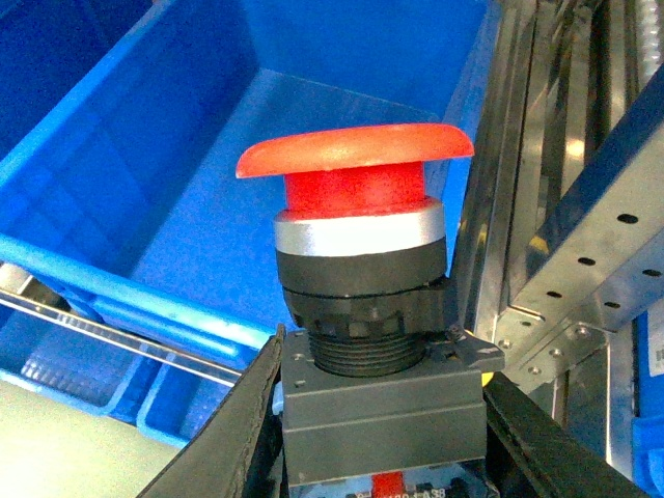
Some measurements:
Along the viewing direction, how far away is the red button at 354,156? 62 millimetres
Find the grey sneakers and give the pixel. I don't see the grey sneakers anywhere in the frame.
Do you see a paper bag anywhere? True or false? false
